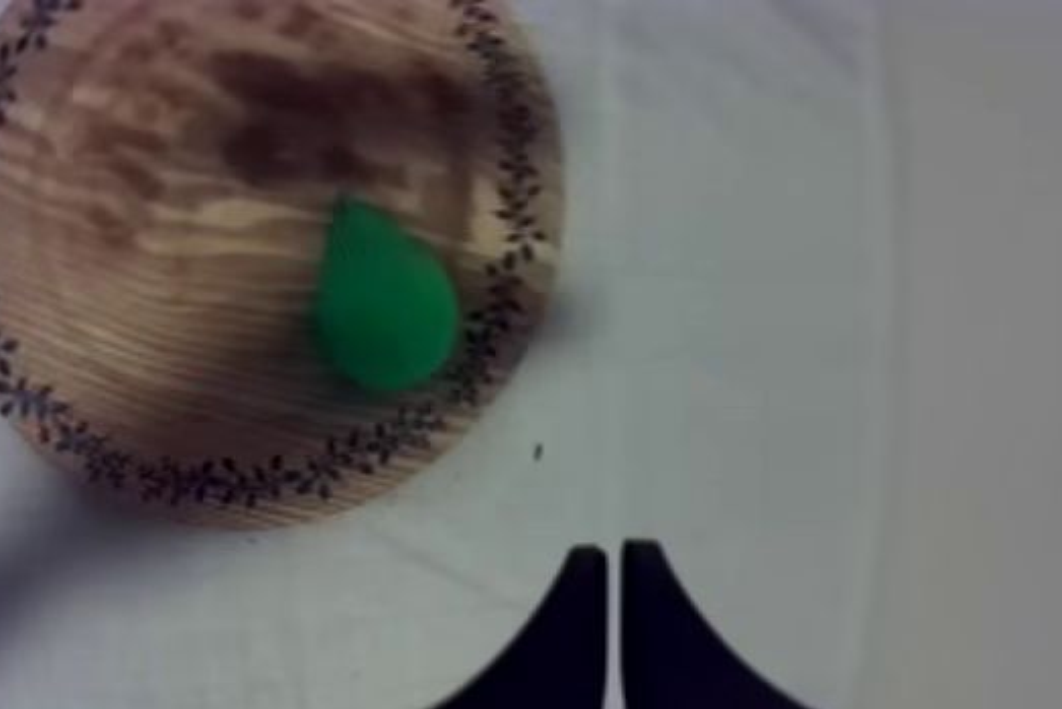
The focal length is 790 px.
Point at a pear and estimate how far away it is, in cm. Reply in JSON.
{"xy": [380, 305], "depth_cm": 29.5}
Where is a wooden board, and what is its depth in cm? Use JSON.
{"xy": [124, 202], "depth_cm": 28.3}
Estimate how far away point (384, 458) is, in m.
0.34
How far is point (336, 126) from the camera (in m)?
0.33
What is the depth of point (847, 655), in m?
0.50
